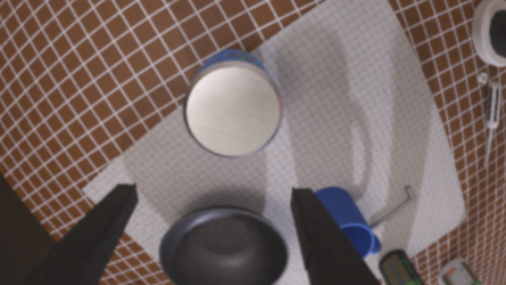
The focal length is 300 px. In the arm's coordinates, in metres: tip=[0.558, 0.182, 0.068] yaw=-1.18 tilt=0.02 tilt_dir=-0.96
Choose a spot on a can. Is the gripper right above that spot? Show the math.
Can: pixel (232, 105)
Spot straight below the gripper: (220, 122)
Offset right in the picture ≈ 0.008 m
Offset up in the picture ≈ 0.012 m
Picture right, in the arm's axes = (cos(yaw), sin(yaw)) = (cos(-1.18), sin(-1.18)) = (0.381, -0.925)
Picture up, in the arm's axes = (-sin(yaw), cos(yaw)) = (0.925, 0.381)
Move = offset right · picture right + offset up · picture up = 0.008 · (0.381, -0.925) + 0.012 · (0.925, 0.381) = (0.014, -0.003) m
New position = tip + move = (0.558, 0.182) + (0.014, -0.003) = (0.572, 0.179) m
Length of the move = √(0.014² + (-0.003)²) = 0.014 m
Lined up (within 0.02 m)? 0.014 < 0.02, so yes
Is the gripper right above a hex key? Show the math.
Hex key: pixel (396, 210)
Spot straight below the gripper: (220, 122)
Offset right in the picture ≈ 0.241 m
Offset up in the picture ≈ -0.159 m
Picture right, in the arm's axes = (cos(yaw), sin(yaw)) = (cos(-1.18), sin(-1.18)) = (0.381, -0.925)
Picture up, in the arm's axes = (-sin(yaw), cos(yaw)) = (0.925, 0.381)
Move = offset right · picture right + offset up · picture up = 0.241 · (0.381, -0.925) + (-0.159) · (0.925, 0.381) = (-0.055, -0.284) m
New position = tip + move = (0.558, 0.182) + (-0.055, -0.284) = (0.503, -0.102) m
Length of the move = √((-0.055)² + (-0.284)²) = 0.289 m
Lined up (within 0.02 m)? 0.289 ≥ 0.02, so no
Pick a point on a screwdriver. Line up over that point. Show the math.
Screwdriver: pixel (492, 111)
Spot straight below the gripper: (220, 122)
Offset right in the picture ≈ 0.367 m
Offset up in the picture ≈ -0.002 m
Picture right, in the arm's axes = (cos(yaw), sin(yaw)) = (cos(-1.18), sin(-1.18)) = (0.381, -0.925)
Picture up, in the arm's axes = (-sin(yaw), cos(yaw)) = (0.925, 0.381)
Move = offset right · picture right + offset up · picture up = 0.367 · (0.381, -0.925) + (-0.002) · (0.925, 0.381) = (0.138, -0.340) m
New position = tip + move = (0.558, 0.182) + (0.138, -0.340) = (0.696, -0.158) m
Length of the move = √(0.138² + (-0.340)²) = 0.367 m
Lined up to begin with (within 0.02 m)? 0.367 ≥ 0.02, so no
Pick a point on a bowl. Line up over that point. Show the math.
Bowl: pixel (224, 253)
Spot straight below the gripper: (220, 122)
Offset right in the picture ≈ 0.000 m
Offset up in the picture ≈ -0.227 m
Picture right, in the arm's axes = (cos(yaw), sin(yaw)) = (cos(-1.18), sin(-1.18)) = (0.381, -0.925)
Picture up, in the arm's axes = (-sin(yaw), cos(yaw)) = (0.925, 0.381)
Move = offset right · picture right + offset up · picture up = 0.000 · (0.381, -0.925) + (-0.227) · (0.925, 0.381) = (-0.210, -0.086) m
New position = tip + move = (0.558, 0.182) + (-0.210, -0.086) = (0.348, 0.096) m
Length of the move = √((-0.210)² + (-0.086)²) = 0.227 m
Lined up to begin with (within 0.02 m)? 0.227 ≥ 0.02, so no
